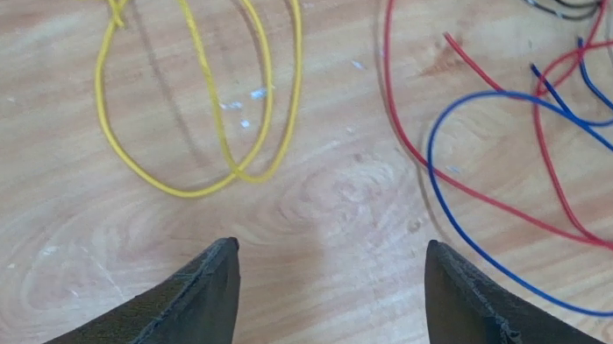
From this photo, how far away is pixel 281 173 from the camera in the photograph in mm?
210

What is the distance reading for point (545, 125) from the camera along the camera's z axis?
0.229m

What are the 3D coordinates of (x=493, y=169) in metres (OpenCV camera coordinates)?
(0.075, -0.001, 0.224)

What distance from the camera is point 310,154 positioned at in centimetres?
21.2

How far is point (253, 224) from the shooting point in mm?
206

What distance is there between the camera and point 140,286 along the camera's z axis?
0.198 metres

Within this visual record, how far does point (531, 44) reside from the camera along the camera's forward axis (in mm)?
231

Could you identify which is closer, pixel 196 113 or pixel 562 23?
pixel 196 113

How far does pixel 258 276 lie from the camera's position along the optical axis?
0.673ft

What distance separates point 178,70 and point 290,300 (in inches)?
3.63

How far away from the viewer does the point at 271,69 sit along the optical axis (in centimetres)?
21.2

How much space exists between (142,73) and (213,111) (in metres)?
0.028

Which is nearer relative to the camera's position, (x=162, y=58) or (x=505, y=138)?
(x=162, y=58)

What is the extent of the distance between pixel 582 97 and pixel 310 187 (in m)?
0.122

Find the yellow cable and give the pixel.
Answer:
(292, 36)

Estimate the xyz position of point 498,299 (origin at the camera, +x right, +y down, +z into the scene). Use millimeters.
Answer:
(35, 23, 100)

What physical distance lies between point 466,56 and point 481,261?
0.082 meters

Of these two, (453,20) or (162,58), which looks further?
(453,20)
